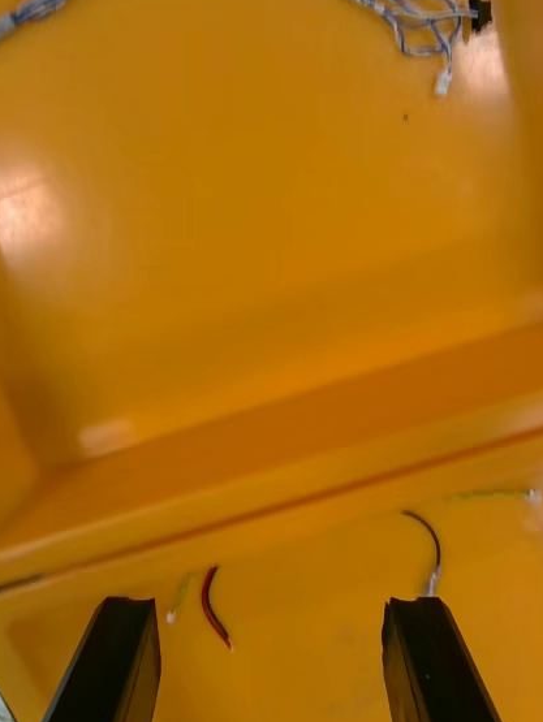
**Question:** What depth does the camera see the point at [99, 203] at?
**Answer:** ~0.236 m.

**Question:** Which one is more distant from the lens: the point at [37, 132] or the point at [431, 521]?
**Answer:** The point at [431, 521].

**Question:** the point at [404, 104] or the point at [44, 413] nearer to camera
**Answer:** The point at [404, 104].

**Question:** How far from the camera would you say the point at [266, 271] is?
**Answer:** ~0.244 m.

**Question:** How far is the point at [73, 128] from where the picture was taken?
**Answer:** ~0.227 m.

**Question:** Work out how far the point at [266, 271] is from the point at [404, 104].
**Answer:** ~0.096 m.

